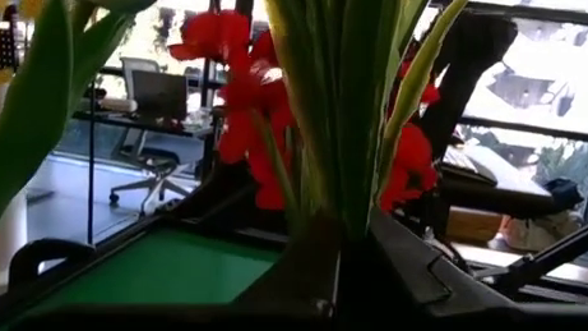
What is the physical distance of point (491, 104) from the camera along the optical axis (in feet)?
10.230

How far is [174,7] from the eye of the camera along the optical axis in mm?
3312

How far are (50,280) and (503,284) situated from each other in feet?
1.768

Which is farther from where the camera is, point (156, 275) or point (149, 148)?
point (149, 148)

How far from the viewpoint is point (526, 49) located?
2975 mm

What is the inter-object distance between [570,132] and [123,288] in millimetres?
3432

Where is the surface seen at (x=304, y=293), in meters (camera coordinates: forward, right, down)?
(0.062, 0.002, 0.019)

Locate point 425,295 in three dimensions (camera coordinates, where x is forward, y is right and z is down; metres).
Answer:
(0.060, 0.019, 0.019)

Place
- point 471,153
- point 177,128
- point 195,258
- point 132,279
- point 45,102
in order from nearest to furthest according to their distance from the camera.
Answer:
point 45,102 < point 132,279 < point 195,258 < point 471,153 < point 177,128

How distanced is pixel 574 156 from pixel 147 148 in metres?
3.166

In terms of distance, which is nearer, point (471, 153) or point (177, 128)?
point (471, 153)

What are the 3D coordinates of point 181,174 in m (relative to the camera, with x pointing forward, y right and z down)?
(3.053, -0.812, 0.062)

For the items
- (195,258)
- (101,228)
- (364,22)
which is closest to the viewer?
(364,22)

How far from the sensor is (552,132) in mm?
3033

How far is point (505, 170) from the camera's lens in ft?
3.389

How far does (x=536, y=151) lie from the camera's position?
308.7 centimetres

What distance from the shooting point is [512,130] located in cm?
310.5

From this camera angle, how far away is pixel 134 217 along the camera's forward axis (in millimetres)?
2693

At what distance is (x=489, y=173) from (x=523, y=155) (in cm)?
254.5

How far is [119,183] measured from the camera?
3.126 meters

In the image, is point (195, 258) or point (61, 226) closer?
point (195, 258)

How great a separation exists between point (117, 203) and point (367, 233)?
119.60 inches

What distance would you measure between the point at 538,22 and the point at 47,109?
11.585 ft
